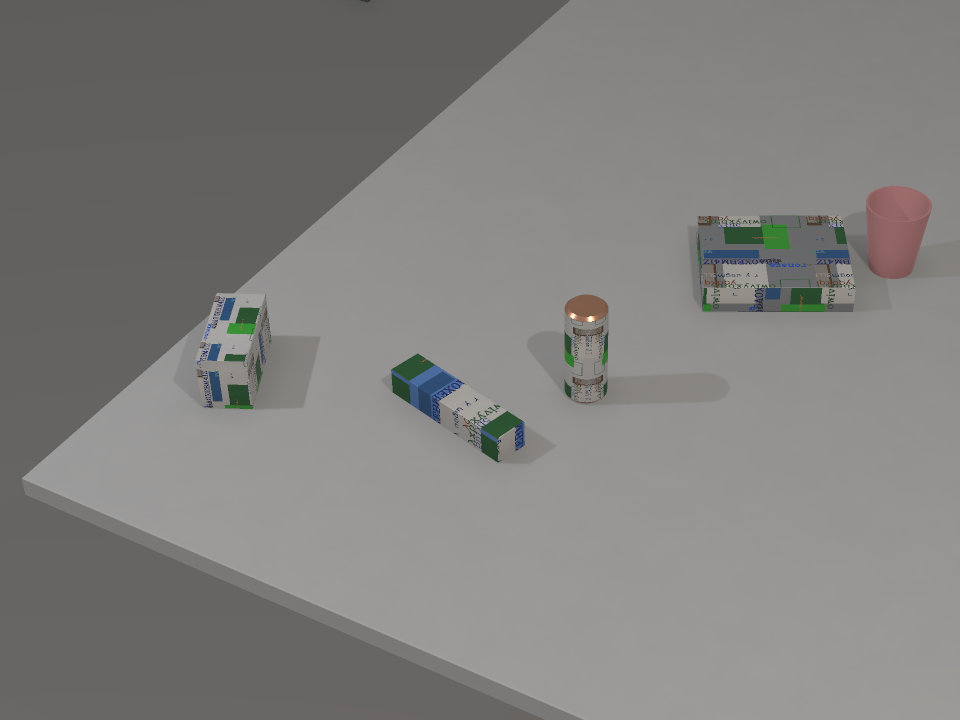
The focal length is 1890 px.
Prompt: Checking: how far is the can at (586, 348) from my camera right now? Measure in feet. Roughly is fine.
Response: Around 7 feet

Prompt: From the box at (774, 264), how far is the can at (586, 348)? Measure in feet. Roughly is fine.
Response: Around 1 foot

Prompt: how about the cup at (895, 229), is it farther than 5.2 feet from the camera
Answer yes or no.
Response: Yes

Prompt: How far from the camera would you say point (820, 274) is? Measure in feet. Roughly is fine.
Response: Around 8 feet

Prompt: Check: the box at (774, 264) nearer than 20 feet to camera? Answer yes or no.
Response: Yes

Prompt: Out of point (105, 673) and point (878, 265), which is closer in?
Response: Point (878, 265)

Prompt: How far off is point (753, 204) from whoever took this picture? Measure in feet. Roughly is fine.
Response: Around 9 feet

